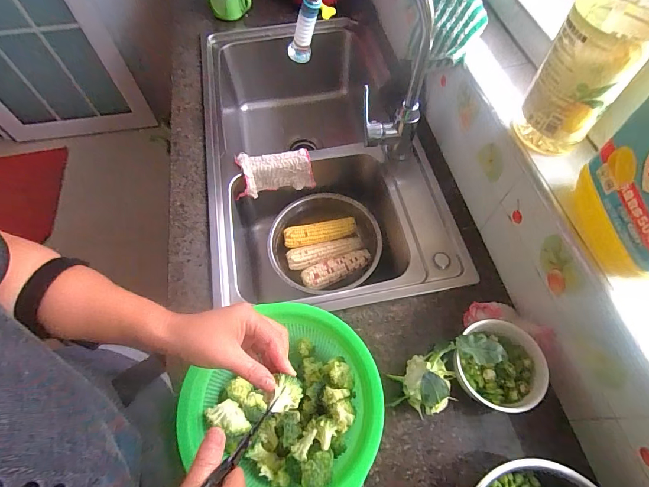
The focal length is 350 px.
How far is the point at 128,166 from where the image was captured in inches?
76.18

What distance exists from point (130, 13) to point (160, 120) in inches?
18.71

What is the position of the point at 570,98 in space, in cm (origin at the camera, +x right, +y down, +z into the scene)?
(27.9, -16.4, 39.4)

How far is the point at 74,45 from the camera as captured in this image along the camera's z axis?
57.53 inches

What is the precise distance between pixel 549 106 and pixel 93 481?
0.58m

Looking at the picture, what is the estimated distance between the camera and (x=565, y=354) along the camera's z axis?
0.44 metres

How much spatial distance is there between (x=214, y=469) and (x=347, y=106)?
964 millimetres

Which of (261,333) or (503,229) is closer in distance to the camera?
(261,333)

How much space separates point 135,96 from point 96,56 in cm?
24.1

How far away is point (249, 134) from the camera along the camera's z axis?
1.02 m

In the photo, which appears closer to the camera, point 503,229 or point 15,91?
point 503,229

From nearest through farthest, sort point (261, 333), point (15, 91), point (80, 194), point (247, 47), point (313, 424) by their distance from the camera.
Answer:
point (261, 333)
point (313, 424)
point (247, 47)
point (15, 91)
point (80, 194)

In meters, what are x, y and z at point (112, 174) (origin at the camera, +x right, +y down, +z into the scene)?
(-1.185, -0.388, 1.943)

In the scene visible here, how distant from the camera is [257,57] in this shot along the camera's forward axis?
937mm

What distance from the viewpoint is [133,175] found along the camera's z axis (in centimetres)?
195.2

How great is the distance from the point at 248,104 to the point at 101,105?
1144 mm

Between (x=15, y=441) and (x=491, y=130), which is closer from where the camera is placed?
(x=15, y=441)

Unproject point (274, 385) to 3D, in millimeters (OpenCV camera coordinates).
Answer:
(-48, 137, 335)

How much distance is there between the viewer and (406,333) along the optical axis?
52.8 cm

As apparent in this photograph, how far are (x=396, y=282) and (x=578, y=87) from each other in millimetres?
345

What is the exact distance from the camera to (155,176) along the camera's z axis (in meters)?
1.95

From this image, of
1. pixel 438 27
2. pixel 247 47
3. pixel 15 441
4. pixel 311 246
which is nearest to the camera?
pixel 15 441

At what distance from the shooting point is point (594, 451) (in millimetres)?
425
